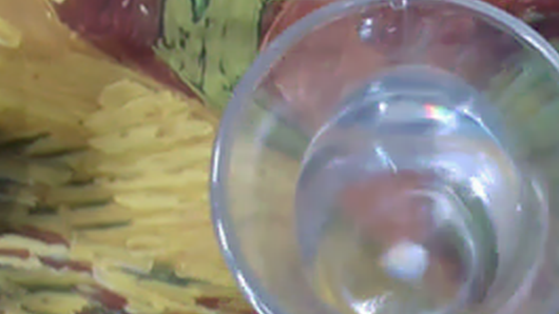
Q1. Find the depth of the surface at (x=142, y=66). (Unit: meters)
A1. 0.385 m

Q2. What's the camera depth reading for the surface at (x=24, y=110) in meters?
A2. 0.397 m

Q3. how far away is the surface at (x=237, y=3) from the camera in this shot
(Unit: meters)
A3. 0.368 m

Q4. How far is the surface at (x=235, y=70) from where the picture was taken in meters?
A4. 0.385 m

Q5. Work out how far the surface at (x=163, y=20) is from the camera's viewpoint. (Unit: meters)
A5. 0.373 m

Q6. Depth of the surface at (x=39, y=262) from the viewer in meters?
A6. 0.435 m

